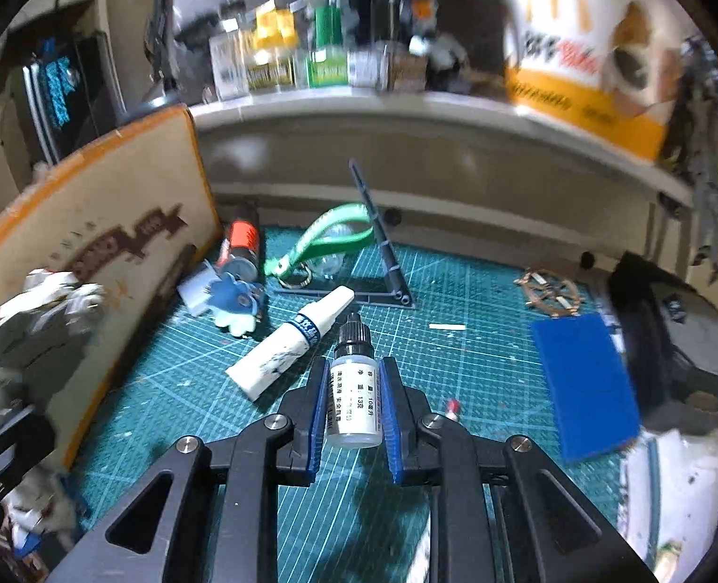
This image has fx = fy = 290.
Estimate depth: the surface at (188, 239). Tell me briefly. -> The surface at (188, 239) has a depth from the camera of 24.8 centimeters.
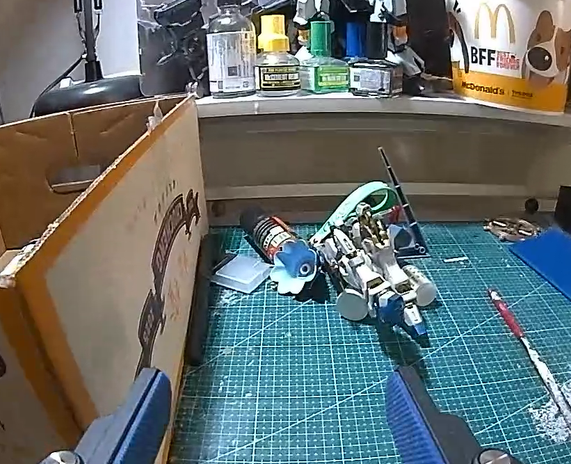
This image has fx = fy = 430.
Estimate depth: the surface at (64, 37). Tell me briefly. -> The surface at (64, 37) has a depth from the camera of 53.4 centimeters.
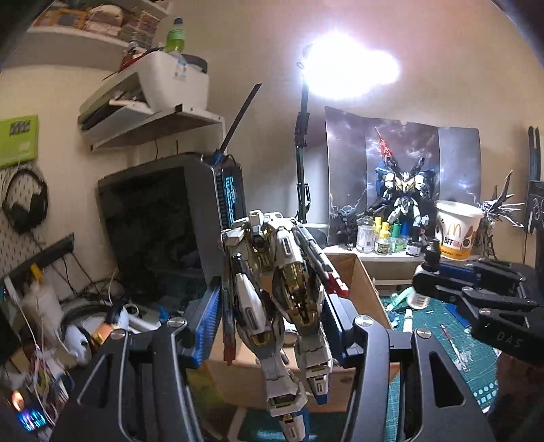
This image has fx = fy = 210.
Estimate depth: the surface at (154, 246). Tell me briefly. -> The surface at (154, 246) has a depth from the camera of 55.1 centimeters.
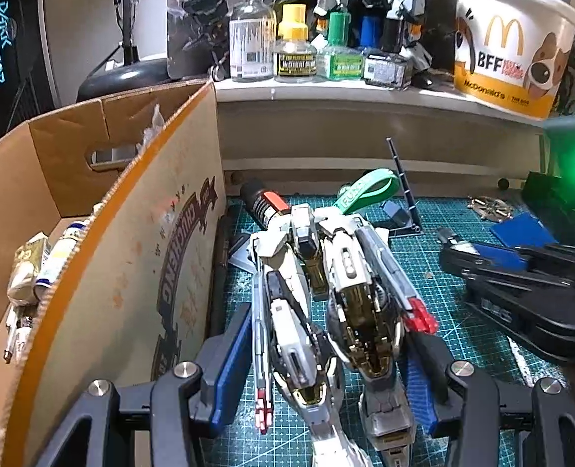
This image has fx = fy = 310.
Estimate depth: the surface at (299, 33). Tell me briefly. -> The surface at (299, 33) has a depth from the camera of 26.2 centimeters.
